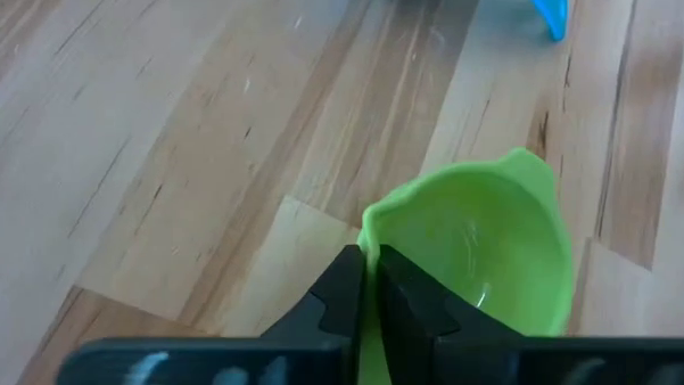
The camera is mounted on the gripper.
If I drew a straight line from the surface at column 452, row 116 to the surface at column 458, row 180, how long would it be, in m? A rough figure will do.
approximately 0.05 meters
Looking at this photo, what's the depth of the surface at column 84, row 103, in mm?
approximately 109 millimeters
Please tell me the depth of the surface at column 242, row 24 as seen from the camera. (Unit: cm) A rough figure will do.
approximately 13 centimeters
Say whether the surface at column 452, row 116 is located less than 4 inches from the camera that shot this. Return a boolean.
false
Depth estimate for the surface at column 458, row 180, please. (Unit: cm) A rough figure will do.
approximately 11 centimeters
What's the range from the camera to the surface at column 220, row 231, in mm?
approximately 116 millimeters
